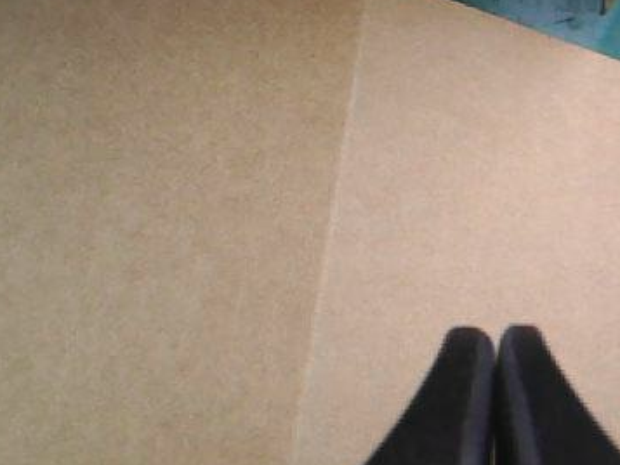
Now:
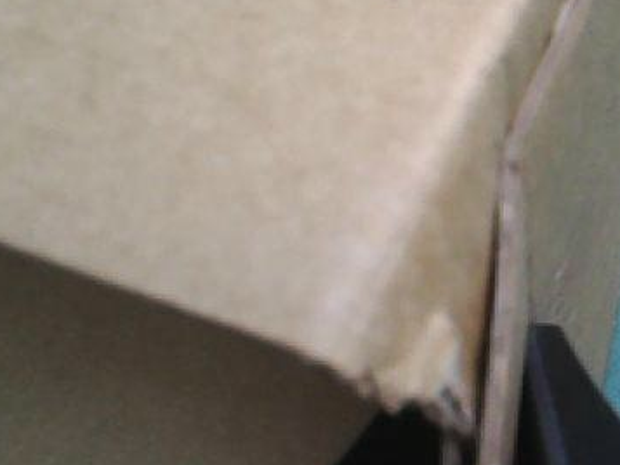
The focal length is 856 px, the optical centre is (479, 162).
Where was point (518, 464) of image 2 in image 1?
on the gripper
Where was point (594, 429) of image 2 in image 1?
on the gripper
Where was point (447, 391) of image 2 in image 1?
moved
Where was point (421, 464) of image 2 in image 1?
on the gripper
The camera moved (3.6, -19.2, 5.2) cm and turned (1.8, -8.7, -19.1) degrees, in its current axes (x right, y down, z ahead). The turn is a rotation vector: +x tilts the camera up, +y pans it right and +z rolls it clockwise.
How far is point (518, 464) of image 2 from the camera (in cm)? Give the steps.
Match in image 1: it moves with the camera, so can't triangulate
Depth by eye ≈ 10.1 cm
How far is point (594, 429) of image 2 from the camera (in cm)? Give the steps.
Match in image 1: it moves with the camera, so can't triangulate
Depth by eye ≈ 8.9 cm
